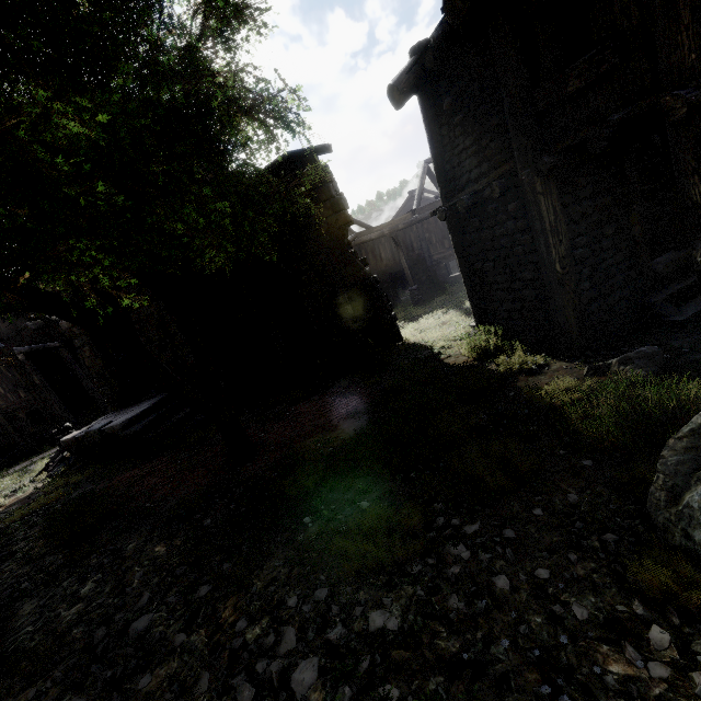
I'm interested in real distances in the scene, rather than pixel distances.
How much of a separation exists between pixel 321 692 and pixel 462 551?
5.43 feet

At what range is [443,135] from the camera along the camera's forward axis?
319 inches

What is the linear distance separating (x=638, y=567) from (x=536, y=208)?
18.8ft

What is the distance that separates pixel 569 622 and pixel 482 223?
24.2ft

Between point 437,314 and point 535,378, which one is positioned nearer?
point 535,378

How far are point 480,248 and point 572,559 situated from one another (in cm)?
688

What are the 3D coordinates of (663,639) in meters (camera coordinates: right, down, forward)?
(2.04, 1.88, 2.29)

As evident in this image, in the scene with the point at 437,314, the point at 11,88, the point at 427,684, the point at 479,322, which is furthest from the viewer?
the point at 437,314

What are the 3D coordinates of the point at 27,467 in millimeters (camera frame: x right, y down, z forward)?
(-13359, 4831, 14516)

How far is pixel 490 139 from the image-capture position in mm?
6891

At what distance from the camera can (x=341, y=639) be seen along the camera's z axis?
3.03 m

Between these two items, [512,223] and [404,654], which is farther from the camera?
[512,223]

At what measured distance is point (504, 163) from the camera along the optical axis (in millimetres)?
6766

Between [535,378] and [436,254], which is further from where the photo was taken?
[436,254]

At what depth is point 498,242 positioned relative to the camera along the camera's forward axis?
25.2ft

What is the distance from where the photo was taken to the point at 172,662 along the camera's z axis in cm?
334

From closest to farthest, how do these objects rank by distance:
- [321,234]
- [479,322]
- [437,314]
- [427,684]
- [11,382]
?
[427,684]
[479,322]
[321,234]
[437,314]
[11,382]

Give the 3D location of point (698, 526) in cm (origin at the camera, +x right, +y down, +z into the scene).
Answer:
(254, 129, 256)

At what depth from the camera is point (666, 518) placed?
8.83 feet

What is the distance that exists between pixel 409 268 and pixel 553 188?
15939 millimetres

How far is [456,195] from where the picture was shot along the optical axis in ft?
27.6

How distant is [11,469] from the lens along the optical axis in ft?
50.3

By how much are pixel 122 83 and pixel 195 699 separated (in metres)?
5.99
